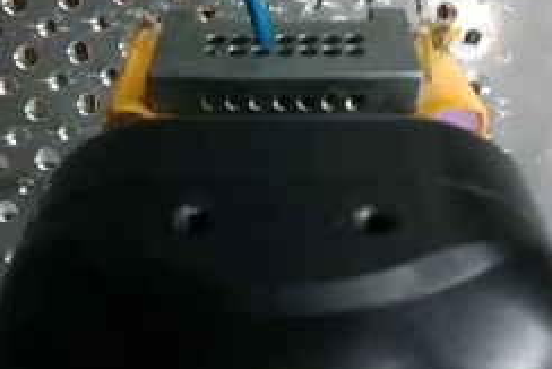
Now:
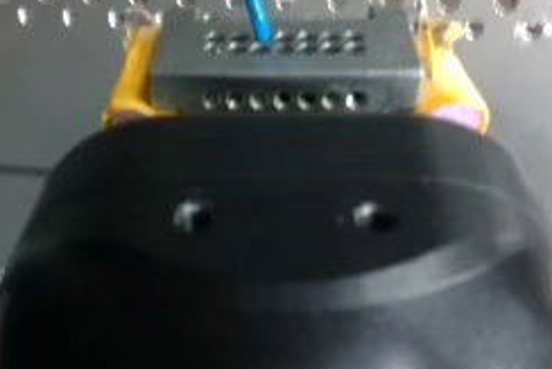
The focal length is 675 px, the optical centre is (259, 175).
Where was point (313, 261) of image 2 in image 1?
on the gripper
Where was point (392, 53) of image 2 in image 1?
moved
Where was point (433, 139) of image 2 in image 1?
on the gripper
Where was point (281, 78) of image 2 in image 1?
moved
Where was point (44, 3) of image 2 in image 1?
out of view
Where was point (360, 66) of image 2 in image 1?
moved
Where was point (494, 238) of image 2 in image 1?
on the gripper
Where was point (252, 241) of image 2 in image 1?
on the gripper
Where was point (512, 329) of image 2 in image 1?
on the gripper
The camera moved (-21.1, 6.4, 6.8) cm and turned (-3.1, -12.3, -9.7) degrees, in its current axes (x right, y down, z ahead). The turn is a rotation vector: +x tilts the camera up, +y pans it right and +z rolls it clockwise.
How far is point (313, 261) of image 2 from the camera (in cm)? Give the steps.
Same point in image 1: it moves with the camera, so can't triangulate
Estimated depth ≈ 7.1 cm
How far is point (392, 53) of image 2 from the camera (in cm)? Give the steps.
Same point in image 1: it moved, so can't triangulate
Estimated depth ≈ 12.2 cm
